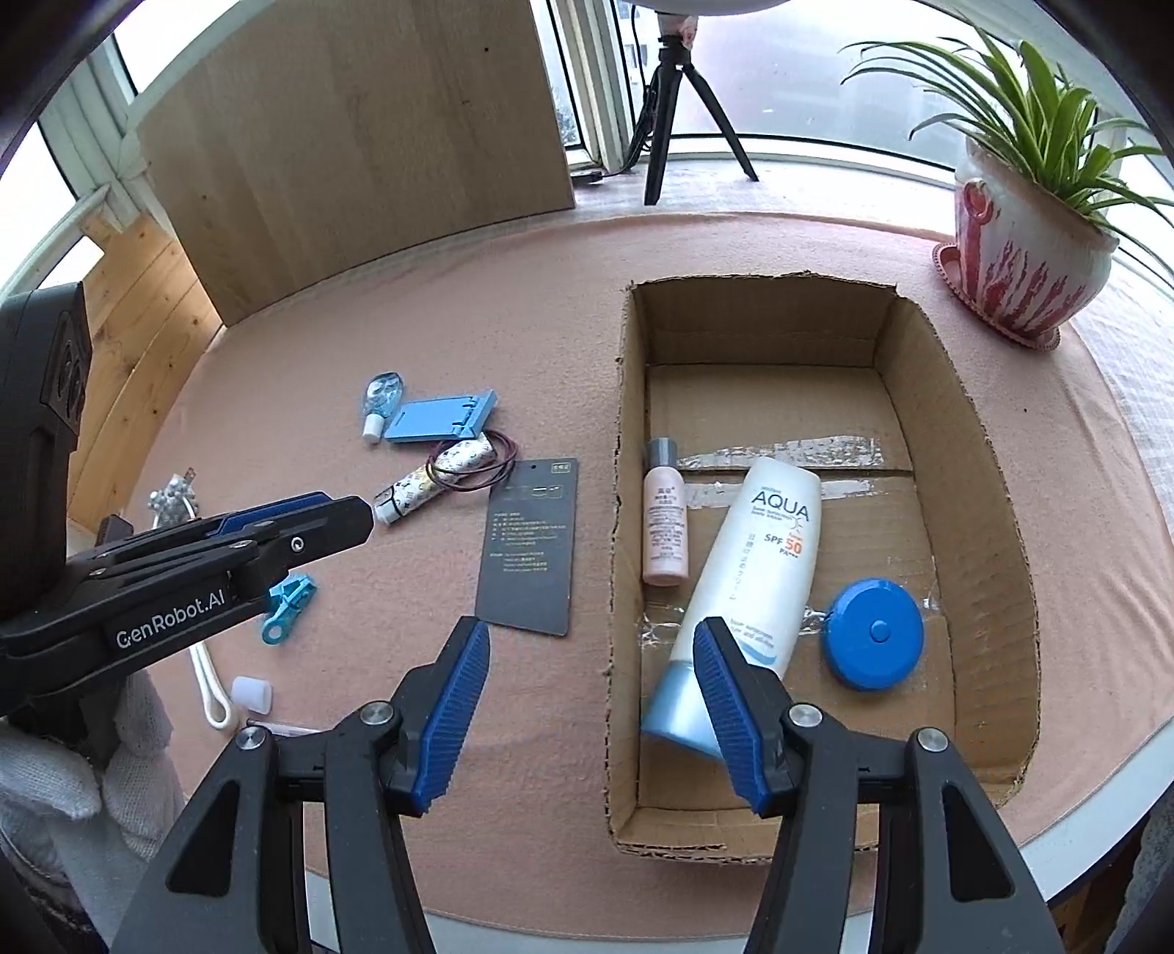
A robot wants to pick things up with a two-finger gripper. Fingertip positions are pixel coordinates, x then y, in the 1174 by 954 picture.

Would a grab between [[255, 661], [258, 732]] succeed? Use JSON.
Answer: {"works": true}

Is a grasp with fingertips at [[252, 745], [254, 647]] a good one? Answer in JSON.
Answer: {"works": true}

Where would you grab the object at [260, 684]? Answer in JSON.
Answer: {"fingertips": [[254, 728], [258, 663]]}

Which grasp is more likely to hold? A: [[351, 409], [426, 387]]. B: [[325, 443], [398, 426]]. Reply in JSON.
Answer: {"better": "A", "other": "blocked"}

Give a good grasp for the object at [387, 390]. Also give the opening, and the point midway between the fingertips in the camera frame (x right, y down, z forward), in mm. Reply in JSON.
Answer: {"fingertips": [[357, 418], [413, 401]], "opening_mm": 50, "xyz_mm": [-148, -72, 297]}

